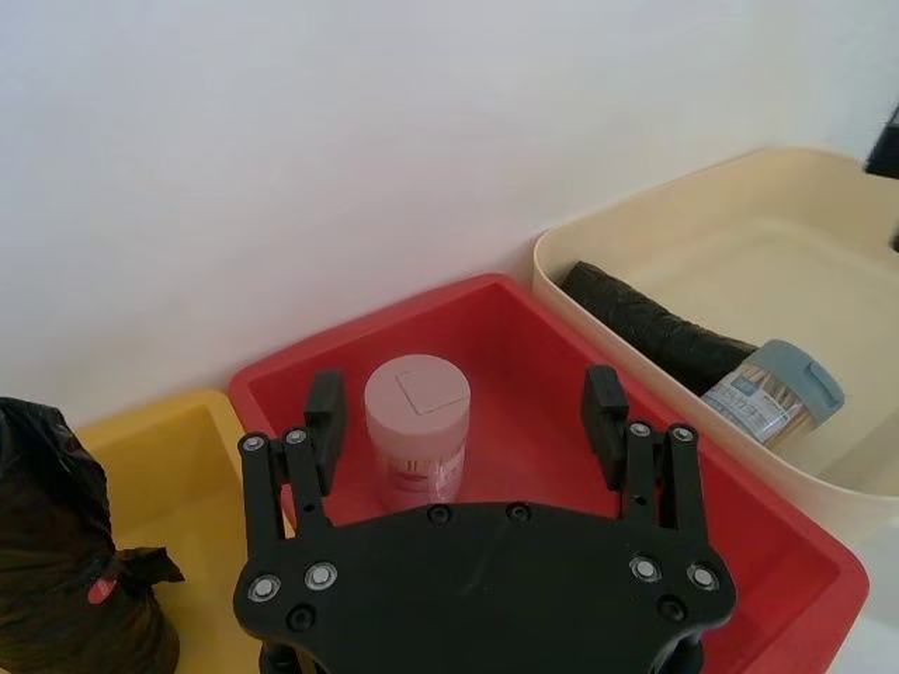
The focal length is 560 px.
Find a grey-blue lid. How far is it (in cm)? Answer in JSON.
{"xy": [806, 375], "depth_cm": 28.5}
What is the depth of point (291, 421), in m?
0.303
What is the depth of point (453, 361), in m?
0.367
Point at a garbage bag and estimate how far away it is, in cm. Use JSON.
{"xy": [659, 327], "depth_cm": 35.1}
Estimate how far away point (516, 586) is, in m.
0.102
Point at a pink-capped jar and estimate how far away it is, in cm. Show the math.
Pixel: (417, 448)
Opposite edges: (369, 437), (469, 421)
Size in the image = √((469 - 369)² + (437 - 421)²) = 101 px
Actual size ≈ 4.7 cm
Distance = focal length × actual size / size in the image = 560 × 4.7 / 101 = 26.1 cm
